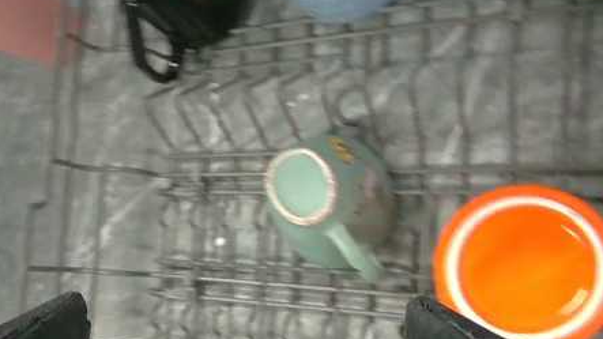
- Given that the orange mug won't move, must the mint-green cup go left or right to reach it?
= right
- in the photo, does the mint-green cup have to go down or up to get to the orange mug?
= down
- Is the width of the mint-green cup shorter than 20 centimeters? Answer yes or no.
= Yes
